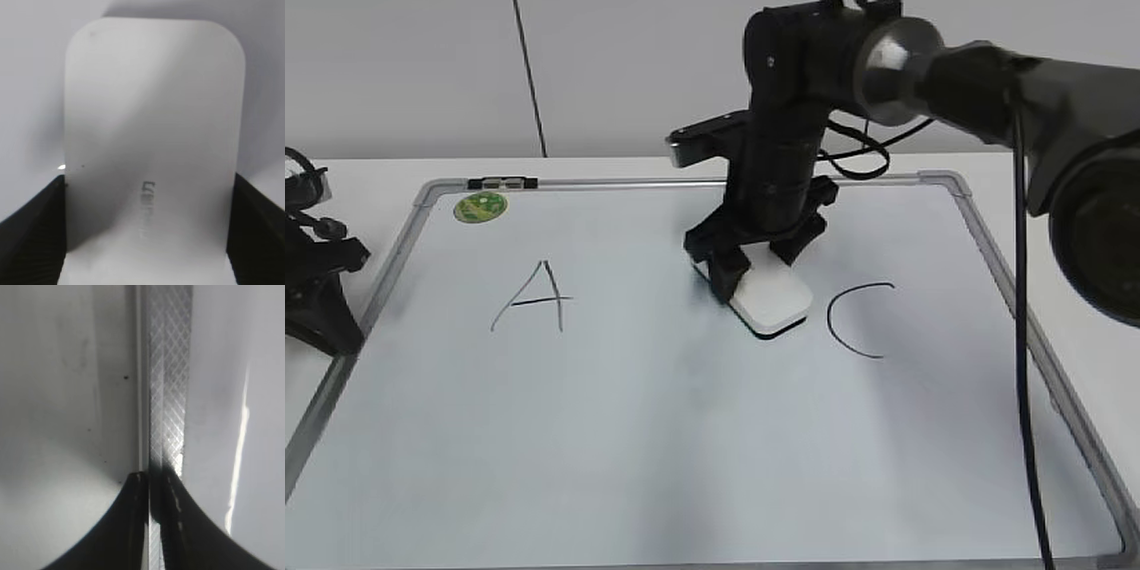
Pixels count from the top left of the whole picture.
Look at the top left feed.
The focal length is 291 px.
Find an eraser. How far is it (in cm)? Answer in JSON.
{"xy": [153, 136], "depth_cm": 10.0}
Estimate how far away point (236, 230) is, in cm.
10.1
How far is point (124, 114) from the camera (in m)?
0.10
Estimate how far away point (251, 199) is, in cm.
9.4
